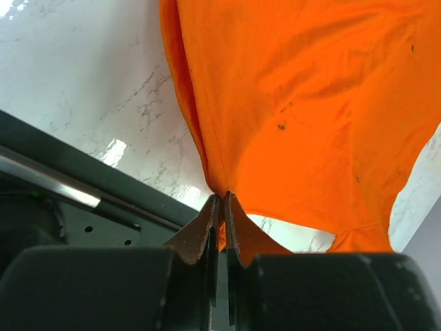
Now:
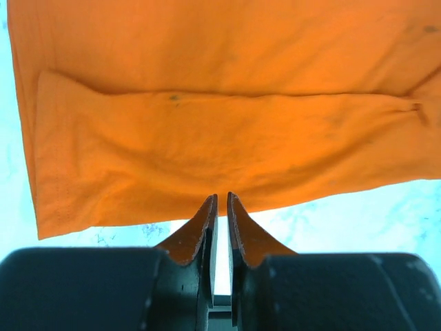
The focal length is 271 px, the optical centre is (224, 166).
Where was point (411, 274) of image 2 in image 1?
on the gripper
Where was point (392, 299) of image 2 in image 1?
on the gripper
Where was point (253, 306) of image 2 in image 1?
on the gripper
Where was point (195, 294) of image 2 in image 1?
on the gripper
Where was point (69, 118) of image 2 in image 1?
out of view
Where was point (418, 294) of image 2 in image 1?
on the gripper
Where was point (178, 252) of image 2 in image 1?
on the gripper
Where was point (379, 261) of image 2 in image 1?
on the gripper
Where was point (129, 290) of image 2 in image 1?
on the gripper
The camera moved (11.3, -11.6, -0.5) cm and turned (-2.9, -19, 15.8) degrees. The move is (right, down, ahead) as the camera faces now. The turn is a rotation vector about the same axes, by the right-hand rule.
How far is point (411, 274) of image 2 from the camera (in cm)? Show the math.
In image 1: it moves with the camera, so can't triangulate
Depth ≈ 3.2 cm
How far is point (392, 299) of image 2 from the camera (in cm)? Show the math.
In image 1: it moves with the camera, so can't triangulate
Depth ≈ 3.0 cm
